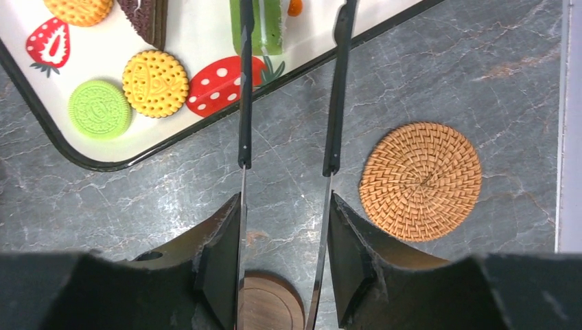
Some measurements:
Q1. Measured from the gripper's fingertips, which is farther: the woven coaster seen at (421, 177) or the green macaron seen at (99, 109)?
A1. The green macaron

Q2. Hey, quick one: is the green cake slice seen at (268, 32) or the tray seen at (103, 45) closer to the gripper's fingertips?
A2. The green cake slice

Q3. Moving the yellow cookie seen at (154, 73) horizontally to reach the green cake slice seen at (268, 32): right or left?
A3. Right

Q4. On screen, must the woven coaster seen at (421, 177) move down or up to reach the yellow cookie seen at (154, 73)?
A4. Up

